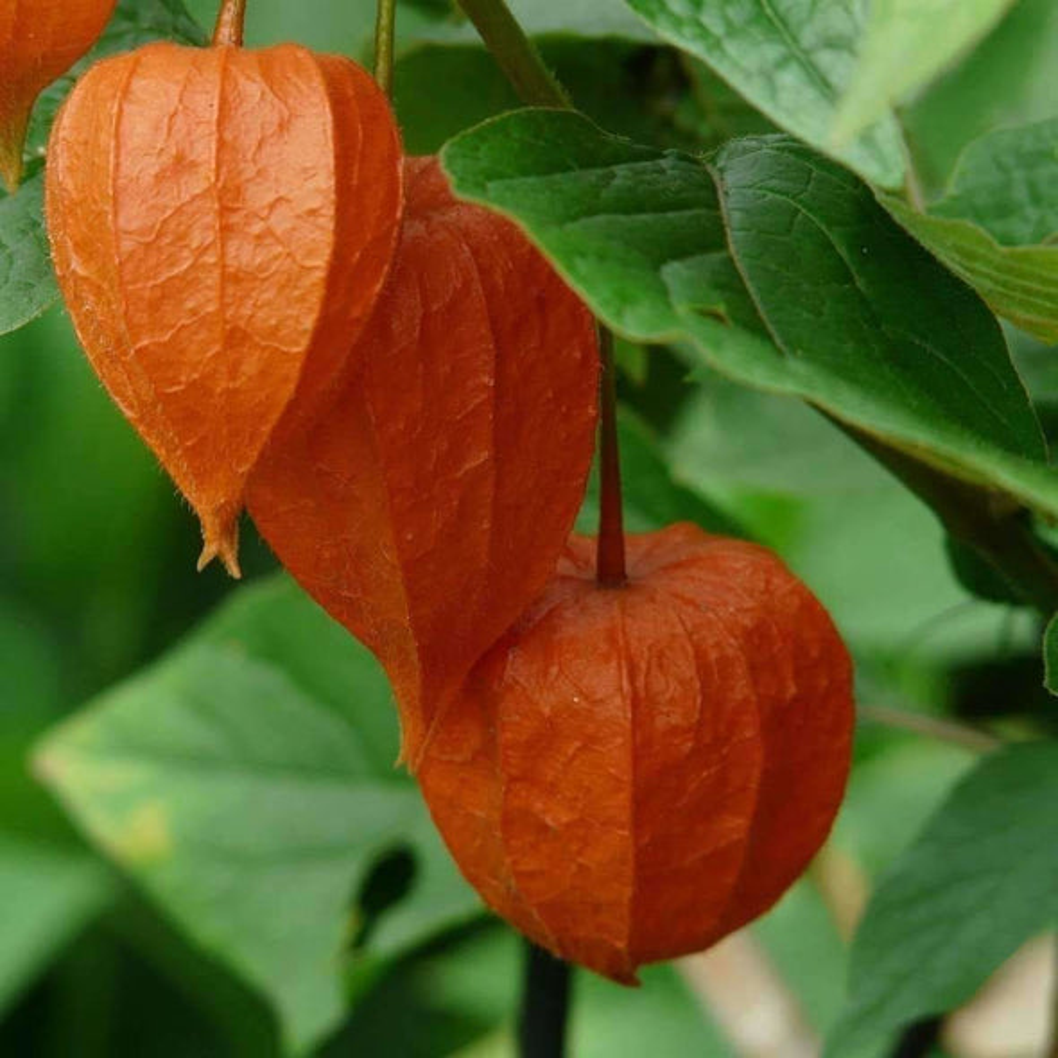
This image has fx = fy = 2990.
Q1. Looking at this picture, how long is the orange papery husk at <443, 454>?
A: 1.1 in B: 6.3 in C: 2.0 in D: 3.5 in
A1. C

